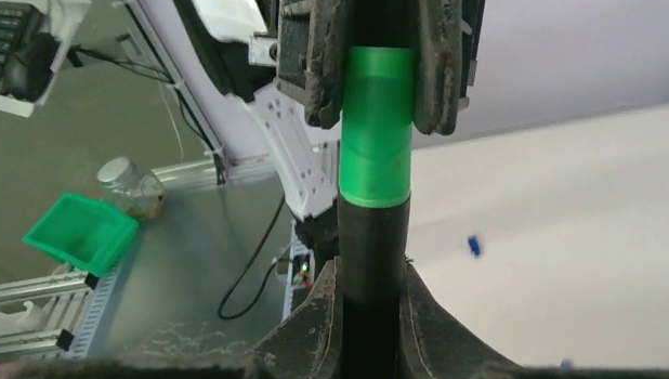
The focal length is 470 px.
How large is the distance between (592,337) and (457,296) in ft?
0.618

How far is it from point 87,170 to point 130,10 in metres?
0.637

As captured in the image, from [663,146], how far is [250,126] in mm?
772

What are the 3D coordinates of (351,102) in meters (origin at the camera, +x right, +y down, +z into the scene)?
(0.004, -0.017, 0.093)

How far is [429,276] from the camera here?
0.708 m

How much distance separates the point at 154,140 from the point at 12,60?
1.289ft

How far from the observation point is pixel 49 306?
87.9 centimetres

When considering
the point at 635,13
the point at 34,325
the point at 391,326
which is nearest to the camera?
the point at 391,326

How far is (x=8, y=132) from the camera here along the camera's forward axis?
1232 millimetres

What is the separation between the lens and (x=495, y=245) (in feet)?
2.341

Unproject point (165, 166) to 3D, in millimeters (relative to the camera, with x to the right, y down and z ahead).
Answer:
(-391, -52, 1133)

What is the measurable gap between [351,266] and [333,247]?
613 millimetres

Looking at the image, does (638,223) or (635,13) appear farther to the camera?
(635,13)

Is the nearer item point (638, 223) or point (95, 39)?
point (638, 223)

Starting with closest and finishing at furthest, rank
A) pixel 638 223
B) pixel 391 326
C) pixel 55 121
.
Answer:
pixel 391 326, pixel 638 223, pixel 55 121

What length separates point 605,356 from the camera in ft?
1.797

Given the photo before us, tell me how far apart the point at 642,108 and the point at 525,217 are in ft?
1.189

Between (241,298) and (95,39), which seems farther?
(95,39)

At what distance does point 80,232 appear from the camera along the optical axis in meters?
0.966

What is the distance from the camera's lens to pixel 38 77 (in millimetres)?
705

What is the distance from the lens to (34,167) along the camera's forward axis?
131.6 cm

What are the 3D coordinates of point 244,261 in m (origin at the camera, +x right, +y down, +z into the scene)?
(-0.156, 0.127, 0.832)

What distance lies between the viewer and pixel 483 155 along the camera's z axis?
2.833ft
